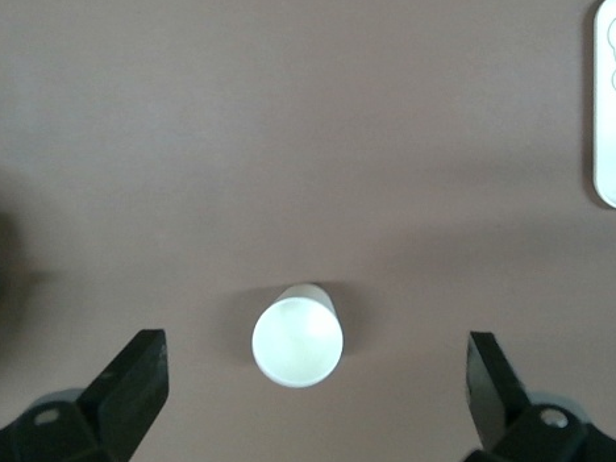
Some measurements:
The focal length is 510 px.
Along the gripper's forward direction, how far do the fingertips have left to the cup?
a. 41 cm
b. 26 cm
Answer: b
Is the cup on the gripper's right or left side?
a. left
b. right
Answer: a
